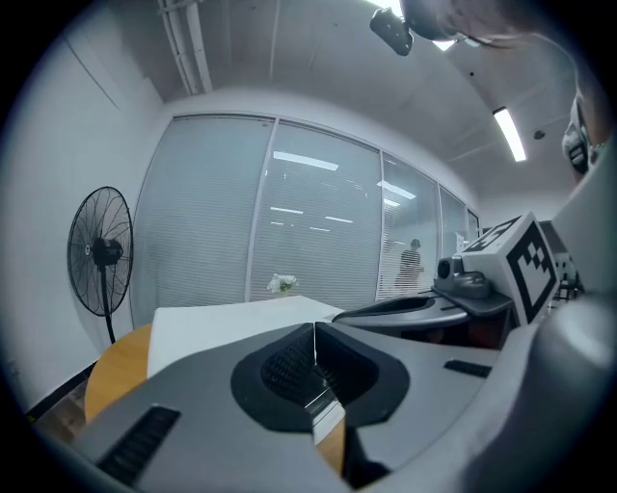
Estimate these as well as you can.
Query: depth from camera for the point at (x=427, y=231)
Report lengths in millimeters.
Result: The distance from the camera to the point at (x=427, y=231) is 1411 mm.
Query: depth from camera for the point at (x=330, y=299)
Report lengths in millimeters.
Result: The distance from the camera to the point at (x=330, y=299) is 1089 mm.
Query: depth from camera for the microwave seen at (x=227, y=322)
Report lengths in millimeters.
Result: The distance from the camera to the microwave seen at (x=227, y=322) is 234 mm.
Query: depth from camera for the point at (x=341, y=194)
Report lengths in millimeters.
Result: The distance from the camera to the point at (x=341, y=194) is 1148 mm.
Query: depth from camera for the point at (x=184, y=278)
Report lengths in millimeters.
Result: The distance from the camera to the point at (x=184, y=278) is 843 mm.
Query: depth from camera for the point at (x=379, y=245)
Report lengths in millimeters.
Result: The distance from the camera to the point at (x=379, y=245) is 1219 mm.
